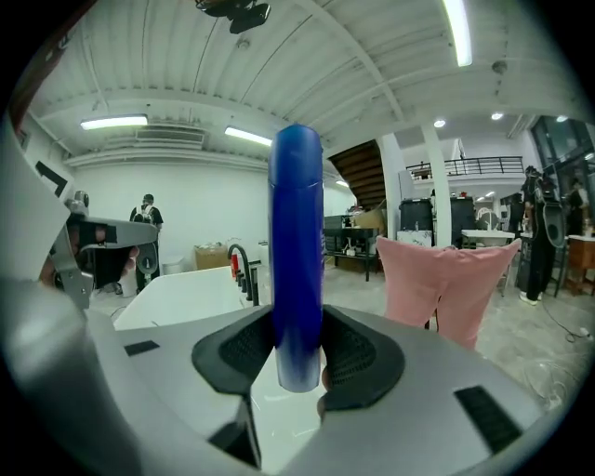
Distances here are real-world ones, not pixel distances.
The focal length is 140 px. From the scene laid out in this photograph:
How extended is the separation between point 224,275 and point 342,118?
3.09m

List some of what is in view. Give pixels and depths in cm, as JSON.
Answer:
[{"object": "bottle", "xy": [296, 250], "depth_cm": 7.8}]

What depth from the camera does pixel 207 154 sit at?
2331 mm

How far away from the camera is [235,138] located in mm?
2481

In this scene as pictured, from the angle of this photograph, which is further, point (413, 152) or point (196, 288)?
point (413, 152)

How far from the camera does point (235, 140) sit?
2576 millimetres

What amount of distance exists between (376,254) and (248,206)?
3.13 m

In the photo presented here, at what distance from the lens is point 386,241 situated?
53.0cm

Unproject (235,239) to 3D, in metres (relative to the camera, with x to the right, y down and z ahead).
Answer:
(-1.558, 0.123, 3.219)

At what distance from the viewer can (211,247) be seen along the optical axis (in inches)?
90.95

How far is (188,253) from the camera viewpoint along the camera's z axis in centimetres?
253.6

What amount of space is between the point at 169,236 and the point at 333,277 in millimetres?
3353

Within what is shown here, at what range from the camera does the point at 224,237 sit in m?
3.08

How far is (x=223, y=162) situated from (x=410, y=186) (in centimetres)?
458.0

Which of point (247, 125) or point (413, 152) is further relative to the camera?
point (413, 152)

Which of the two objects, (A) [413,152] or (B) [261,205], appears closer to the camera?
(B) [261,205]

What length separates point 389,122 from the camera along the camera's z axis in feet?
6.10

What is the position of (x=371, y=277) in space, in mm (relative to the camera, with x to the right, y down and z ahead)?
(1210, 734, 2180)
